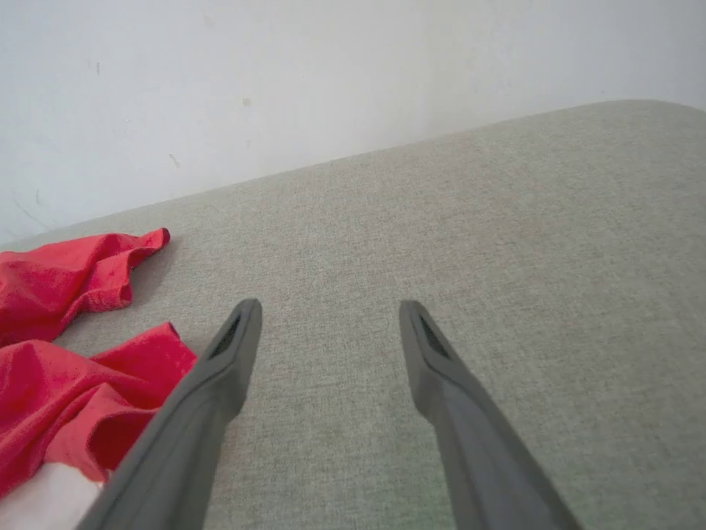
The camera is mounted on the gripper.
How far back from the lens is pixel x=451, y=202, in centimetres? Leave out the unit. 25.4
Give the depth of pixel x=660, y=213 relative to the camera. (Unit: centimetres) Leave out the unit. 21.1
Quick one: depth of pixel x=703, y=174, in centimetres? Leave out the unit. 23.4
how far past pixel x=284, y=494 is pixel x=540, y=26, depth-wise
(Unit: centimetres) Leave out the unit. 28.0
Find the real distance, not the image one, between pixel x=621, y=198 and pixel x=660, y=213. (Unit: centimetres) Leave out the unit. 2.3
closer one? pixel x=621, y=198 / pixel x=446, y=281 pixel x=446, y=281
